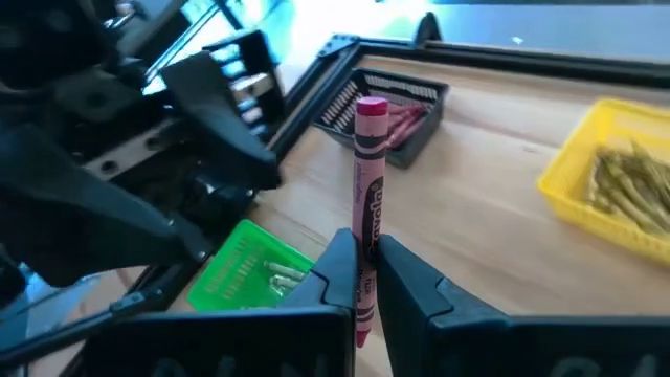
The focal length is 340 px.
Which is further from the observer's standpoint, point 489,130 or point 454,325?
point 489,130

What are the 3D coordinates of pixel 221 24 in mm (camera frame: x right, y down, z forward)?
(-954, -1302, 2671)

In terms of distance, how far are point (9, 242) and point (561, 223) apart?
1.262 feet

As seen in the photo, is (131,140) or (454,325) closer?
(454,325)

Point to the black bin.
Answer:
(393, 105)

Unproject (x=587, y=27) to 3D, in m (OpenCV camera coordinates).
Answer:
(1.090, -0.716, 1.492)

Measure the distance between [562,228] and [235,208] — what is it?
401mm

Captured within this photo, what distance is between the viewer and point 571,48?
1474mm

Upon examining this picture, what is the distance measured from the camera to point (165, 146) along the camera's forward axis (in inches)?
6.44

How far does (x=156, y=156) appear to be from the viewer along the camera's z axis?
0.165 meters

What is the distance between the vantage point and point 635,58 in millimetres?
364

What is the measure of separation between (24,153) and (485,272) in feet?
1.115

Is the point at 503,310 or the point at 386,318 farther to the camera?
the point at 503,310

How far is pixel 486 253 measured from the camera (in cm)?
33.8

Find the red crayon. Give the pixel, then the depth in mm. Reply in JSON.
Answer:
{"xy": [365, 199], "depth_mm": 95}

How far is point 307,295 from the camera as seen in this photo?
0.212 feet

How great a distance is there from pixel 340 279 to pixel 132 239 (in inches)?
2.71

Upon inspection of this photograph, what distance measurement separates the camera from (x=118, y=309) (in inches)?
16.68

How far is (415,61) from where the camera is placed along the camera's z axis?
52.8cm
